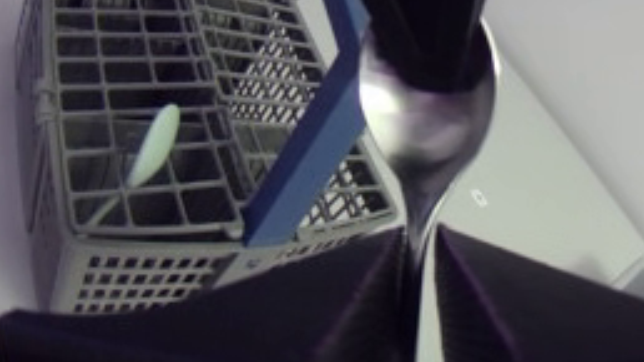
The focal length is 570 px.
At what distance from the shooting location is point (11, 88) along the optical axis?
1.057 feet

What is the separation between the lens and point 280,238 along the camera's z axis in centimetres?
21.0

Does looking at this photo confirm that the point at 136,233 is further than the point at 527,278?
Yes

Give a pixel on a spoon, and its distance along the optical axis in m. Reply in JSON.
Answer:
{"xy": [430, 118], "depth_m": 0.107}

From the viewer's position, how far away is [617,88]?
0.646 metres

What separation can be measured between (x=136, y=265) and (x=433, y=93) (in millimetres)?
140

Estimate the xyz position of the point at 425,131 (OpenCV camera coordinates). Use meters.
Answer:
(0.020, -0.009, 0.107)

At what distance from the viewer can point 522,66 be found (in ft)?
2.434

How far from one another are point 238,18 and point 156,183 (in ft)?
0.392

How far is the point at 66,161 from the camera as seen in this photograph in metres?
0.184

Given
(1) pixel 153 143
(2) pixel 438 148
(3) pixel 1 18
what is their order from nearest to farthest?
(2) pixel 438 148, (1) pixel 153 143, (3) pixel 1 18

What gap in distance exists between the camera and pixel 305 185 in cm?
19.1

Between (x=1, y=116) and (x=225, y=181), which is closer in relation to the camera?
(x=225, y=181)

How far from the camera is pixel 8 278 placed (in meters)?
0.261

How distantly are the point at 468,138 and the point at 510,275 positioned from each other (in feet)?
0.126

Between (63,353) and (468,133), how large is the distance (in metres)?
0.082

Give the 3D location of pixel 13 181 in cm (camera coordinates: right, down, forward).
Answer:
(-17.7, 0.7, 29.2)

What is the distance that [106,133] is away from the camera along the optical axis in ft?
0.655
